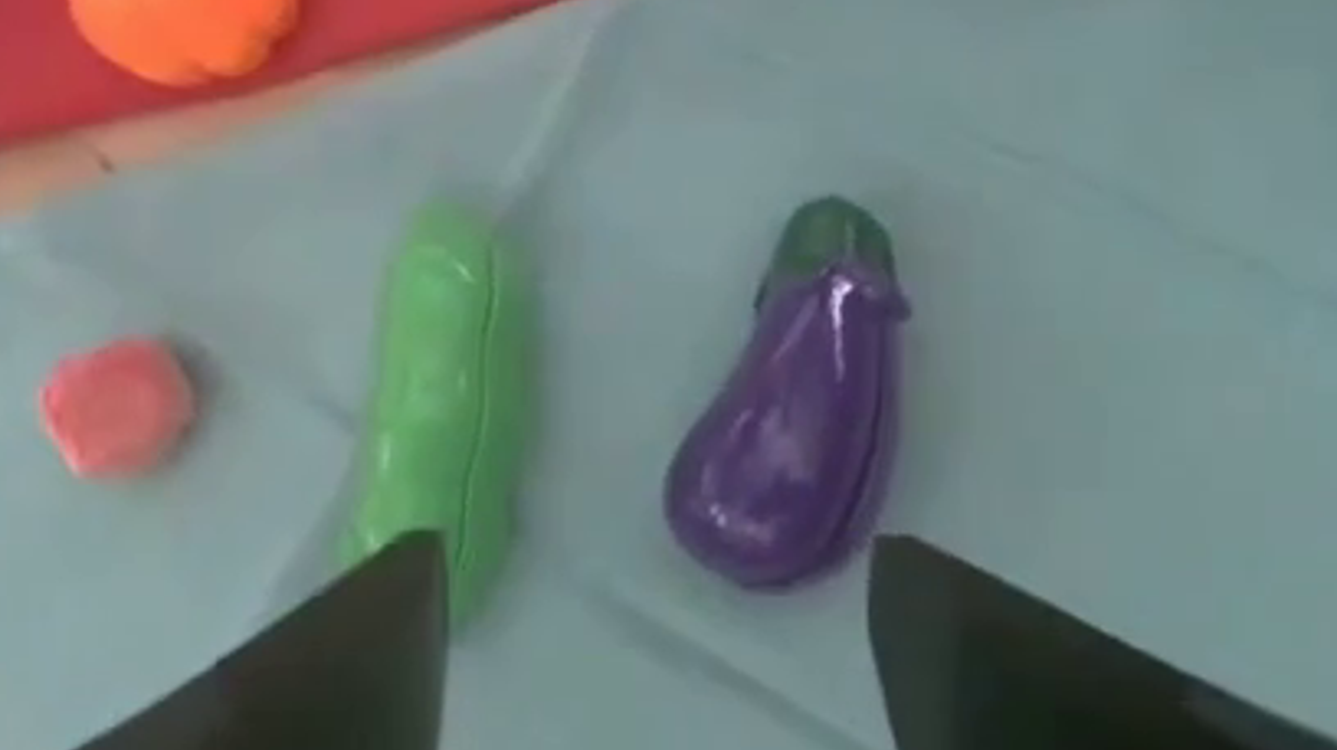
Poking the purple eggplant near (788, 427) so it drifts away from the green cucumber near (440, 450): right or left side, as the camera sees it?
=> Left
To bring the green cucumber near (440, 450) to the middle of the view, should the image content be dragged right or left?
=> Right
